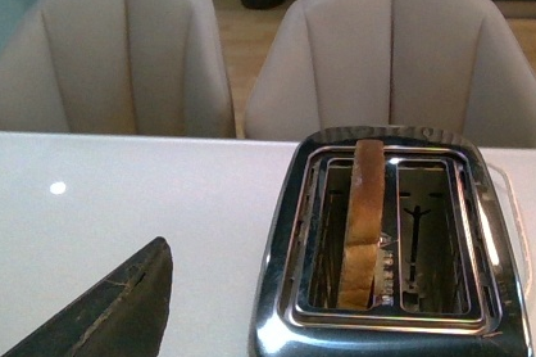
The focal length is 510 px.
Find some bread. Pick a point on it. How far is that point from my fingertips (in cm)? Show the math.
Where the fingertips would meet: pixel (378, 259), depth ≈ 10.0 cm
Bread: pixel (362, 229), depth ≈ 28.7 cm
Forward = object depth - fingertip depth = 28.7 - 10.0 = 18.7 cm
Right of the fingertips ≈ 0.6 cm
Down from the fingertips ≈ 2.5 cm
Straight-line distance = sqrt(forward^2 + right^2 + down^2) = sqrt(18.7^2 + 0.6^2 + 2.5^2) = 18.9 cm
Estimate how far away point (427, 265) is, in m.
0.441
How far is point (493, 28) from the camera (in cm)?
84.8
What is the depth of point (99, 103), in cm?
98.5
